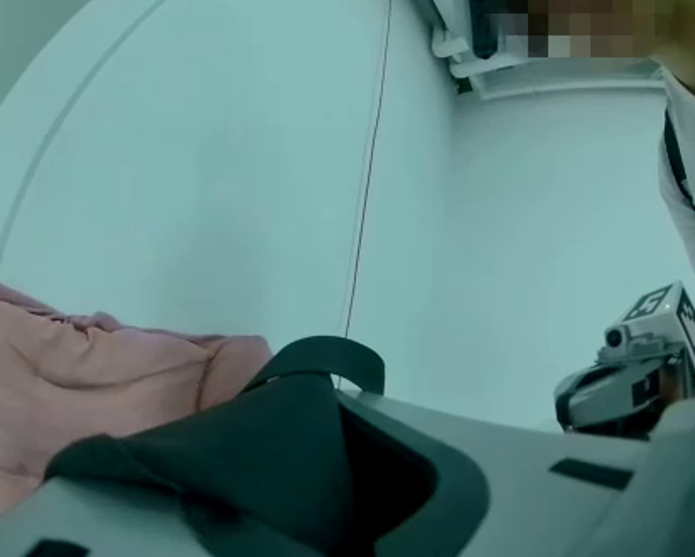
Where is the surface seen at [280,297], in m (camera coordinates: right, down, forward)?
(-0.151, 0.045, 0.566)

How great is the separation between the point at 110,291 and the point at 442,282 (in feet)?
4.392

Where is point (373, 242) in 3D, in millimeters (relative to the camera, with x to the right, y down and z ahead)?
(86, -118, 826)

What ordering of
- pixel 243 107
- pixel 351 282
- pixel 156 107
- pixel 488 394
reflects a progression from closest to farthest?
pixel 156 107, pixel 243 107, pixel 351 282, pixel 488 394

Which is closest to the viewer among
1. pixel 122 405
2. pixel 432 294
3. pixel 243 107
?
pixel 122 405

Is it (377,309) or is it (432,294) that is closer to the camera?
(377,309)

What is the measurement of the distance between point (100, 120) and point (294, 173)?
403mm

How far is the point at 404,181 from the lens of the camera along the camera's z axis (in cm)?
95.2

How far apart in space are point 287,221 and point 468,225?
3.660 ft

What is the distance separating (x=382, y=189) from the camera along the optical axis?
0.837m

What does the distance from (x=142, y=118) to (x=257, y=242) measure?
318 mm

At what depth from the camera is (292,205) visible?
0.561m

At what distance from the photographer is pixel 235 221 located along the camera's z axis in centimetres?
46.0

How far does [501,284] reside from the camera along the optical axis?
1160 mm

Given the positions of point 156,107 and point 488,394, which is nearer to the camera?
point 156,107

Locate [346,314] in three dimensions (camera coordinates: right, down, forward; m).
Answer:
(-0.002, 0.108, 0.752)

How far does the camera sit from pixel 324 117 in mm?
603

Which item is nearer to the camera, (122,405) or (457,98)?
(122,405)

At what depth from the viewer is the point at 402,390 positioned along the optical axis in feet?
3.762

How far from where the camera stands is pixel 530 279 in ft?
3.574

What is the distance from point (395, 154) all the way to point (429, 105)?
0.547 meters

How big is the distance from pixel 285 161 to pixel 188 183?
0.231 meters

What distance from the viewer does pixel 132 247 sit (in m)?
0.323
